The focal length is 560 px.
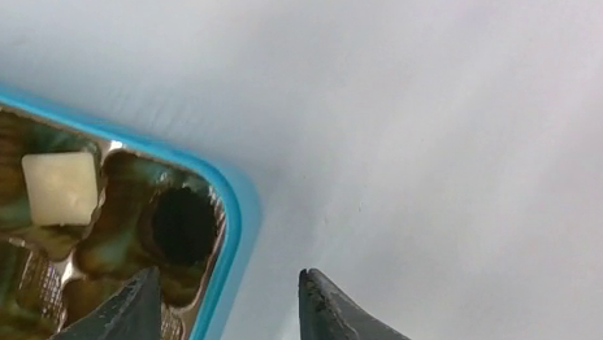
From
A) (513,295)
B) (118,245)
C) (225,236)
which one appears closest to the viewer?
(225,236)

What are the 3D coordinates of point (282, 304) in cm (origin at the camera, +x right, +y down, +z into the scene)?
(-0.8, 5.3, 21.7)

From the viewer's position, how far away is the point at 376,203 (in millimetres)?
217

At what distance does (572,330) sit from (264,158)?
5.10 inches

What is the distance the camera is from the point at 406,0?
219 mm

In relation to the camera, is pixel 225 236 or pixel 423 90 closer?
pixel 225 236

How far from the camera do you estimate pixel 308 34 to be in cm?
22.0

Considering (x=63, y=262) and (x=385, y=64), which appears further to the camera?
(x=385, y=64)

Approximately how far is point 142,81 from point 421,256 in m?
0.128

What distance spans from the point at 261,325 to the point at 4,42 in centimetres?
15.7

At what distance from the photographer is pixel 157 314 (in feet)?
0.384

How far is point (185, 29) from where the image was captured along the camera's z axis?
22.2cm

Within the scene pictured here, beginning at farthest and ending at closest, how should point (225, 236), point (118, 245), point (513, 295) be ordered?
point (513, 295) > point (118, 245) > point (225, 236)

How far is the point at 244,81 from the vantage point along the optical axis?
0.722 feet

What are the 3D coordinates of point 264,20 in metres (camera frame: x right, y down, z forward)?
(-0.015, -0.057, 0.221)

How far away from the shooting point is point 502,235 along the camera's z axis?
0.705ft

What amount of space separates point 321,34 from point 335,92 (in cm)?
2.3

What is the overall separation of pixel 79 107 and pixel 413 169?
0.440 feet

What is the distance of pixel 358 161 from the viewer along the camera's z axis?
218 millimetres

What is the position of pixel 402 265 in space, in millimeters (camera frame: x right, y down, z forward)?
(37, 36, 216)

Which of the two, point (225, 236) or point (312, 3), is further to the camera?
point (312, 3)

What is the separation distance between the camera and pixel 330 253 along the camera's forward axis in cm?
21.7
